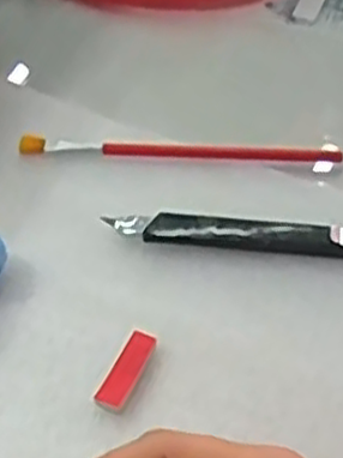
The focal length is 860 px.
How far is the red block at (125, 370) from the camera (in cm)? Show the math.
Edge pixels: (147, 332), (105, 408)
Physical size across the line of sight ≈ 3.7 cm
Size in pixels = √((147 − 105)² + (408 − 332)²) = 87 px
Distance from the camera = focal length × physical size / size in pixels = 860 × 3.7 / 87 = 36.6 cm
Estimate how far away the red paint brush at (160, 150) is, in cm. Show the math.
Edge pixels: (18, 144), (342, 154)
Physical size across the line of sight ≈ 17.0 cm
Size in pixels = √((342 − 18)² + (154 − 144)²) = 324 px
Distance from the camera = focal length × physical size / size in pixels = 860 × 17.0 / 324 = 45.1 cm
